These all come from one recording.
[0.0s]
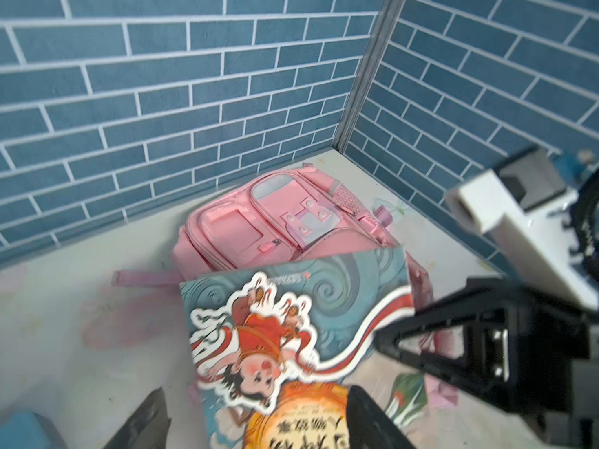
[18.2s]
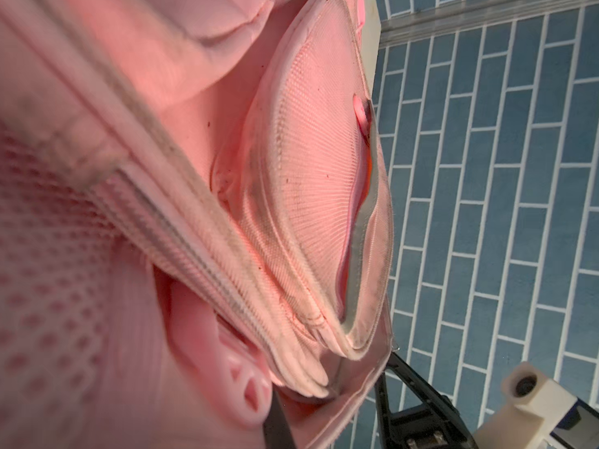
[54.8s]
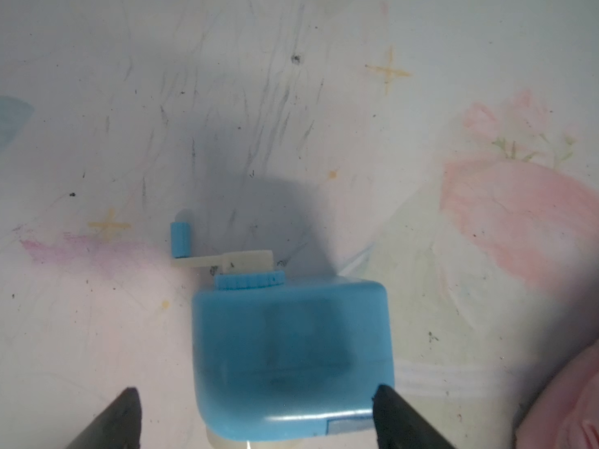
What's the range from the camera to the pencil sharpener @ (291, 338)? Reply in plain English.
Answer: The depth is 4.4 in.
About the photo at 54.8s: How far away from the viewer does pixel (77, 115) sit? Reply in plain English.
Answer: 5.6 in.
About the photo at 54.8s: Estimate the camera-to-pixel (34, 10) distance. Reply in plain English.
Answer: Maybe 5.6 in.
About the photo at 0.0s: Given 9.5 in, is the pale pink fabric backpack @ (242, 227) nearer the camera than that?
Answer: No
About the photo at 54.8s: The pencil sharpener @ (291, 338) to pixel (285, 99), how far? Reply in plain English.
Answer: Just about 5.2 in.
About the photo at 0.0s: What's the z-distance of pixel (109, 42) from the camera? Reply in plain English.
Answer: It's about 12.5 in away.
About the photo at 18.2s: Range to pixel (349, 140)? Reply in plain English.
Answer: Roughly 6.9 in.
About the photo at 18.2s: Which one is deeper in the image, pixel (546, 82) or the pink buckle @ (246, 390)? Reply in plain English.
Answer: Pixel (546, 82) is further away.
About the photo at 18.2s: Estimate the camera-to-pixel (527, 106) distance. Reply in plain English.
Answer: Depth: 21.3 in.
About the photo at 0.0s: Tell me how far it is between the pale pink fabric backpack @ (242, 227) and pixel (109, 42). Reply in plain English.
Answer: I'd say 11.9 in.
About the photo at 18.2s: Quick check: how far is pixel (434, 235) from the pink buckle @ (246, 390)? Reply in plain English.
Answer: Roughly 22.7 in in a straight line.
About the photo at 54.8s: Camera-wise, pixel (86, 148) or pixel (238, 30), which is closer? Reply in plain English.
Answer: The closer one is pixel (86, 148).
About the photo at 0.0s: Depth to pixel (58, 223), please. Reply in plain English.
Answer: That's 15.7 in.
